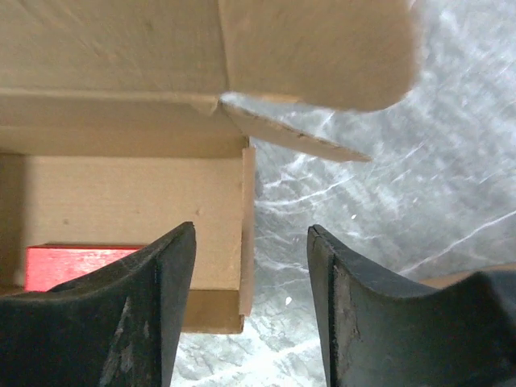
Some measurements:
Going sideways, which direction moves the gripper away from the larger brown cardboard box @ column 122, row 145: right or left? right
Which horizontal direction, as seen in the wrist camera image, should the red block @ column 52, row 265 be moved so it's aligned with the gripper? right
Which way does the red block @ column 52, row 265 have to go in the picture to reach the larger brown cardboard box @ column 122, row 145? Up or down? up
